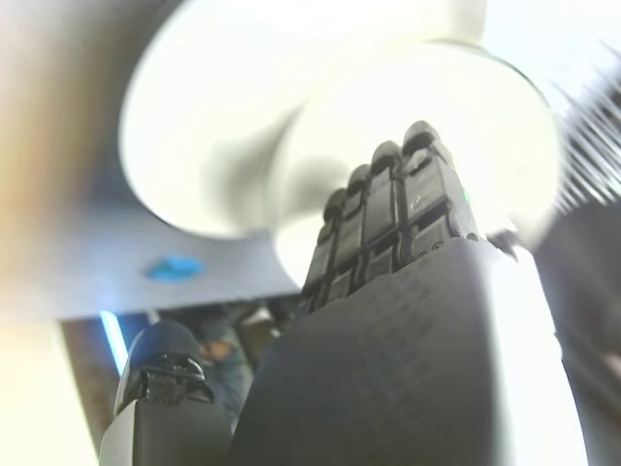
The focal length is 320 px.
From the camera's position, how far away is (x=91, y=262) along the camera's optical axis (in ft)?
0.722

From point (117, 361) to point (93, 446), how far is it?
11.6cm

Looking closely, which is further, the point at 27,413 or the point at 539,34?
the point at 27,413

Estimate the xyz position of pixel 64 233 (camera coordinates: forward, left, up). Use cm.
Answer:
(18.1, 15.4, 0.8)

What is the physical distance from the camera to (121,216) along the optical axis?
0.194 m

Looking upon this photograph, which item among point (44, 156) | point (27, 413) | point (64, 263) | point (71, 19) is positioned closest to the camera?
point (71, 19)

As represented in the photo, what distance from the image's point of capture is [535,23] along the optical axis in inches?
9.06

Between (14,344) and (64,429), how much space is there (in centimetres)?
13.2

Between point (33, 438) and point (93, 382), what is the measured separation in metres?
0.086

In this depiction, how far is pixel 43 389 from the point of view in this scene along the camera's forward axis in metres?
0.404

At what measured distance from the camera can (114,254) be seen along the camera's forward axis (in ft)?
0.738

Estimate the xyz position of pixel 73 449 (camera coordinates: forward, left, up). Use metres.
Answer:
(0.390, 0.326, -0.253)

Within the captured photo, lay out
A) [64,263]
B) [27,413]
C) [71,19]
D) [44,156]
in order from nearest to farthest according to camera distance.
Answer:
[71,19] < [44,156] < [64,263] < [27,413]

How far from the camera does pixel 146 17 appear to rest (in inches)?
4.29

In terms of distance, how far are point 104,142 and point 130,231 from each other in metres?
0.082

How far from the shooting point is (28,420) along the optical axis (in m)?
0.378

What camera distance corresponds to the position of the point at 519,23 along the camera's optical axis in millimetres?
222

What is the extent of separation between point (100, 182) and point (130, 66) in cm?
6.9

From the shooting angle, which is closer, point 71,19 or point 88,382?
point 71,19

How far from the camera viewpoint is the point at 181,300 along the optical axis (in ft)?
1.207

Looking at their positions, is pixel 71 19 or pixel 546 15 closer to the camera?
pixel 71 19

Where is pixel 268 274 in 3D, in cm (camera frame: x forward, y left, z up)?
(44.8, 9.0, -3.7)
